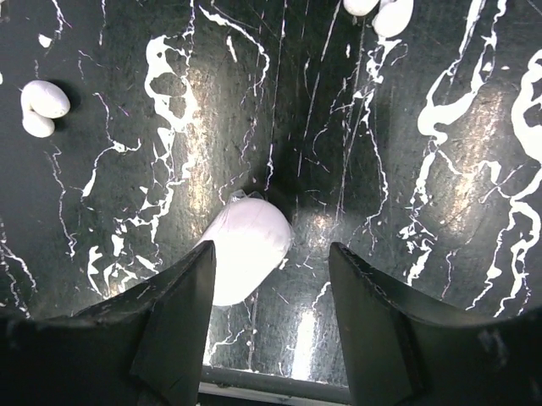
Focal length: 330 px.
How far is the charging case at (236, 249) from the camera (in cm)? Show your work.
Real span ≈ 4.0 cm
Endpoints: (207, 227), (269, 273)
Span in pixels = √((269 − 207)² + (273 − 227)²) = 77 px
Distance = focal length × real span / span in pixels = 330 × 4.0 / 77 = 17.1 cm
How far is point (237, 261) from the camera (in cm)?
16.3
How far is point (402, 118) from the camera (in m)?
0.153
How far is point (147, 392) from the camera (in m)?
0.072
